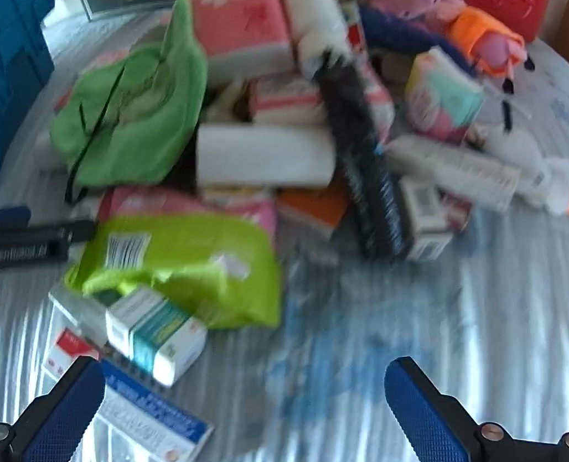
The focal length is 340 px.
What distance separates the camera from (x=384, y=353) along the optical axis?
230 mm

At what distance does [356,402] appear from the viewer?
212 mm

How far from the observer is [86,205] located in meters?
0.258

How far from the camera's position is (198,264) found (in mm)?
213

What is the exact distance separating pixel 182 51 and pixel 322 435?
0.301 metres

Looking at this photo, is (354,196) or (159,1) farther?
(159,1)

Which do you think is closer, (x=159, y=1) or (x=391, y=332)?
(x=391, y=332)

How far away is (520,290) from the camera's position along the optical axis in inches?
9.89

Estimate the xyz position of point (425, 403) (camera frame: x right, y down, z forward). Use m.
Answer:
(0.041, 0.047, 0.081)

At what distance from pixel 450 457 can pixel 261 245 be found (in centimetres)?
17.9

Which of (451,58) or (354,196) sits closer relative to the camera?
(354,196)

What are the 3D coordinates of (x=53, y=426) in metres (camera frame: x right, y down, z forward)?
(-0.059, 0.051, 0.063)

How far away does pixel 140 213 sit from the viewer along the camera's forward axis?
24.2 cm

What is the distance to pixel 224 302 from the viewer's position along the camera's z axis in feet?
0.690

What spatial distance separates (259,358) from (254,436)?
0.186ft

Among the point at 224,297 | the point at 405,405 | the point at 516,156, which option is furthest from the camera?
the point at 516,156

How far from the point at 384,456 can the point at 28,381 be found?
288mm

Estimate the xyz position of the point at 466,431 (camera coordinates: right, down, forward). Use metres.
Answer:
(0.048, 0.049, 0.067)

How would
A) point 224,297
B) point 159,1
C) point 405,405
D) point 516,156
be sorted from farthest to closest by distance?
point 159,1 → point 516,156 → point 224,297 → point 405,405

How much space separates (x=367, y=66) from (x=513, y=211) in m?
0.203

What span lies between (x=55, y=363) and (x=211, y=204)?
169 mm

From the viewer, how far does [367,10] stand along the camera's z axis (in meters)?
0.304

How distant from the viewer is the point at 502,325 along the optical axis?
0.236m
